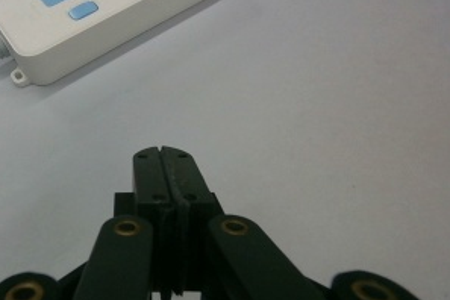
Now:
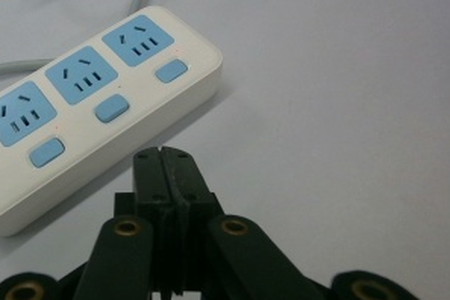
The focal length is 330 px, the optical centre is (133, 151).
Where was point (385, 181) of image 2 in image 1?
[364, 51]
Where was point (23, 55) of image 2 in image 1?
out of view
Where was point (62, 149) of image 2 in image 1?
[96, 8]
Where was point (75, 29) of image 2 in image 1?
out of view
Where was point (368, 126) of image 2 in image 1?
[353, 14]
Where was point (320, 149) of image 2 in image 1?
[311, 29]
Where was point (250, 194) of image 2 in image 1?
[251, 59]
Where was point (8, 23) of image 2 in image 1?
out of view
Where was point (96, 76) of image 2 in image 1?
out of view
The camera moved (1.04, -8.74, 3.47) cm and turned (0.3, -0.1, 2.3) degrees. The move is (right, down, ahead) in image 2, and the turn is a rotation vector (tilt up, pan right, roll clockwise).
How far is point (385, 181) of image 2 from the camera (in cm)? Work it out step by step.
In image 1: (364, 51)
Lens distortion: small
With the camera's turn undone = (364, 51) rotated by (-0.3, 0.1, -2.3) degrees = (360, 44)
Disparity in y = 44 - 181 = -137 px
Pixels from centre = 44 - 151 = -107 px
Depth = (focal length × move down - pixels from centre × move ahead) / disparity = (330 × (-8.74) - (-107) × 3.47) / (-137) = (-2884.2 - (-371.29)) / (-137) = -2512.91 / (-137) = 18.3 cm
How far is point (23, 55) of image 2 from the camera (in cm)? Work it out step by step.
In image 1: out of view, so can't triangulate
Estimated depth ≈ 25.1 cm
